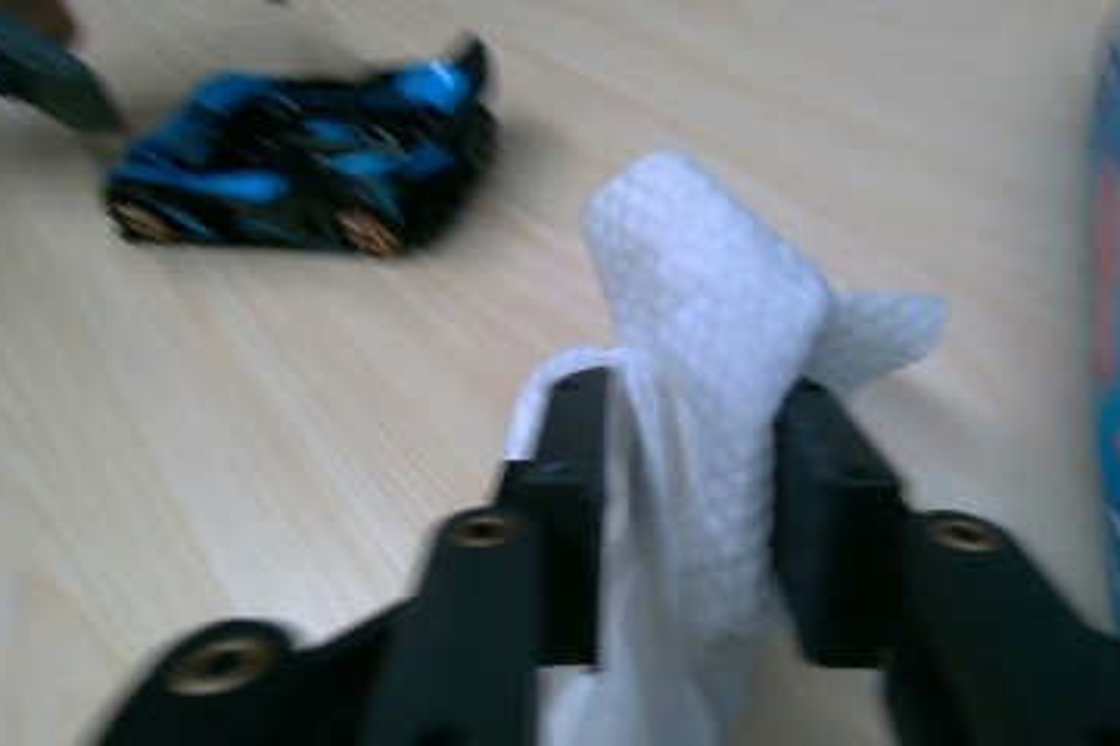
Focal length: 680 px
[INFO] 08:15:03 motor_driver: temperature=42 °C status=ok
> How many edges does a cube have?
A cube has 12 edges.
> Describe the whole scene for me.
A black gripper is holding a crumpled, textured white cloth or wipe above a pale wood-grain surface. A blue and black toy car sits at the upper left, with part of a dark object beside it at the edge. Part of a colourful object with blue and red on it shows along the right edge, and the picture is rather blurry.
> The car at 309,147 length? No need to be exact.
125 mm
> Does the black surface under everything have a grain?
Yes, but it's pale wood-coloured, not black.
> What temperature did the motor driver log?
42 °C
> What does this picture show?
It shows a black gripper holding a white textured cloth or wipe near a blue and black toy car on a light wood-grain surface.
